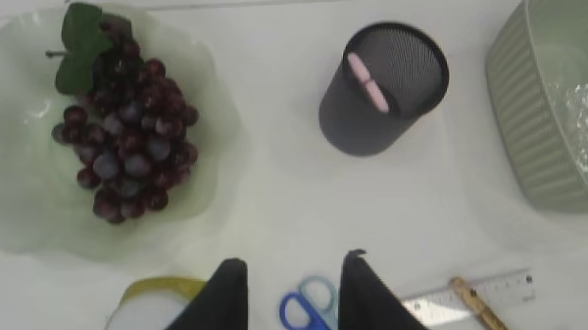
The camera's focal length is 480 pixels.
Prompt: In which direction and by how much should the end effector translate sideways to align with the grape at x=105, y=165?
Response: Left by 13.2 cm

Prompt: What distance along the pointing axis separates the jaws from the grape at x=105, y=165?
Response: ~22.1 cm

